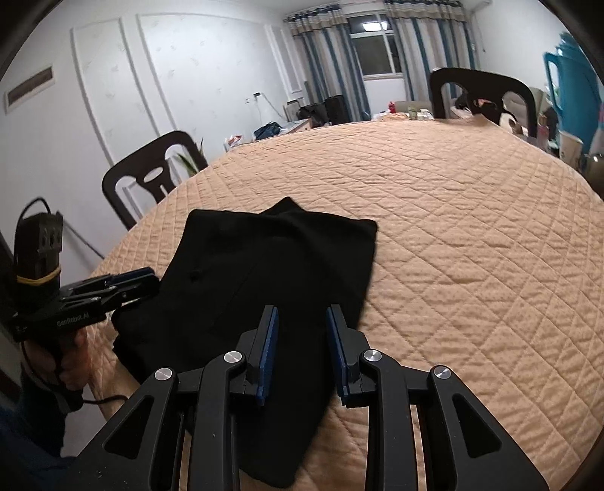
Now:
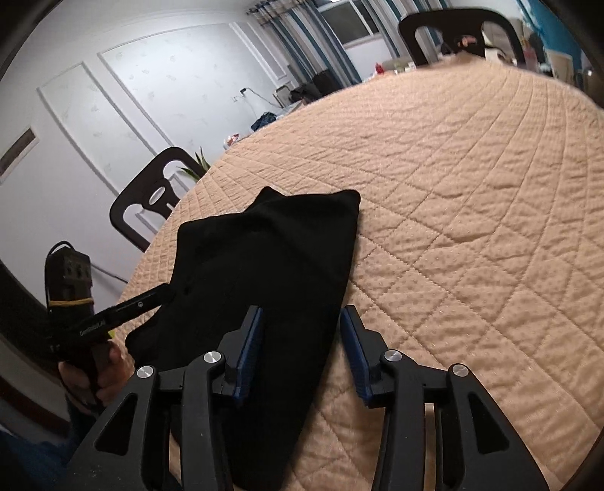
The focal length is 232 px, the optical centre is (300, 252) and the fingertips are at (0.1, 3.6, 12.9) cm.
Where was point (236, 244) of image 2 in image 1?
[258, 242]
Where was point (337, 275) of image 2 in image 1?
[358, 292]
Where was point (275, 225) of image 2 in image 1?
[303, 234]
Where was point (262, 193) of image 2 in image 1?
[283, 202]
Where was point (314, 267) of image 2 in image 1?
[338, 280]
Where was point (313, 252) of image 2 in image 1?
[337, 267]
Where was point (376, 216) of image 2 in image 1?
[389, 248]
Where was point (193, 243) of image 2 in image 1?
[204, 232]
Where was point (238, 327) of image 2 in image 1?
[256, 326]
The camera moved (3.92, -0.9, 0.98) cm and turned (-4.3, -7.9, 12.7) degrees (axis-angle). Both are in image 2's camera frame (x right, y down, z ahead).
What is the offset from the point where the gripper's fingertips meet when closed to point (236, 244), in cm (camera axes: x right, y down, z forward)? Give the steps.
Same point in image 1: (258, 242)
Lens distortion: small
Without the rotation = (258, 242) rotated by (4.3, 7.9, -12.7) degrees = (287, 231)
Disparity in x = 287 - 236 = 51 px
Pixels from centre = 287 - 300 = -13 px
Depth = (focal length * move right - pixels from centre * move ahead) / disparity = (232 * 3.92 - (-13) * 0.98) / 51 = (909.44 - (-12.74)) / 51 = 922.18 / 51 = 18.1 cm
Right of the camera = (x - centre x) * depth / focal length = (236 - 300) * 18.1 / 232 = -5.0 cm
Down from the camera = (y - centre y) * depth / focal length = (244 - 252) * 18.1 / 232 = -0.6 cm
From the fingertips = (right, down, depth) - fingertips = (-5.0, -0.6, 18.1) - (0.1, 3.6, 12.9) = (-5.1, -4.2, 5.2) cm
Would closing now pinch that exact spot? no
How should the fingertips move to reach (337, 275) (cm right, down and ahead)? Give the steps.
Same point in image 1: (358, 292)
Lens distortion: small
Without the rotation = (358, 292) rotated by (4.3, 7.9, -12.7) degrees = (398, 258)
Disparity in x = 398 - 337 = 61 px
Pixels from centre = 398 - 300 = 98 px
Depth = (focal length * move right - pixels from centre * move ahead) / disparity = (232 * 3.92 - 98 * 0.98) / 61 = (909.44 - 96.04) / 61 = 813.4 / 61 = 13.3 cm
Right of the camera = (x - centre x) * depth / focal length = (337 - 300) * 13.3 / 232 = 2.1 cm
Down from the camera = (y - centre y) * depth / focal length = (275 - 252) * 13.3 / 232 = 1.3 cm
From the fingertips = (right, down, depth) - fingertips = (2.1, 1.3, 13.3) - (0.1, 3.6, 12.9) = (2.0, -2.3, 0.4) cm
Would closing now pinch that exact spot? no
